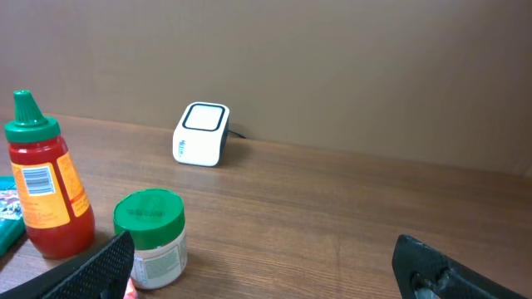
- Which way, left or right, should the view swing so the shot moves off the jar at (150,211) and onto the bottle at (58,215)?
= left
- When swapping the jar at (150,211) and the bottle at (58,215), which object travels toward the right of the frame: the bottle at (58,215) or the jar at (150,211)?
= the bottle
